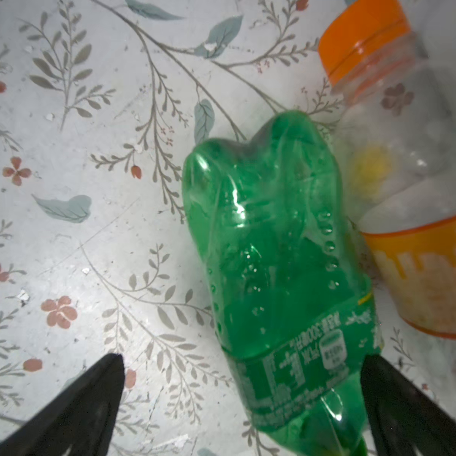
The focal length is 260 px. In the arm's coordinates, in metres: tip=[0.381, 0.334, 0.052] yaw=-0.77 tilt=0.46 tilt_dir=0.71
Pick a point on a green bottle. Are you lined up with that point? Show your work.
Green bottle: pixel (299, 333)
Spot straight below the gripper: (241, 368)
Offset right in the image ≈ 0.021 m
Offset up in the image ≈ 0.012 m
Image right, in the arm's axes = (cos(yaw), sin(yaw)) = (cos(-0.77), sin(-0.77)) = (0.718, -0.696)
Image up, in the arm's axes = (-sin(yaw), cos(yaw)) = (0.696, 0.718)
Move = offset right · image right + offset up · image up = 0.021 · (0.718, -0.696) + 0.012 · (0.696, 0.718) = (0.023, -0.006) m
Goal = tip + move = (0.381, 0.334) + (0.023, -0.006) = (0.404, 0.328) m
Length of the move = √(0.023² + (-0.006)²) = 0.024 m
Lined up (within 0.02 m)? 0.024 ≥ 0.02, so no
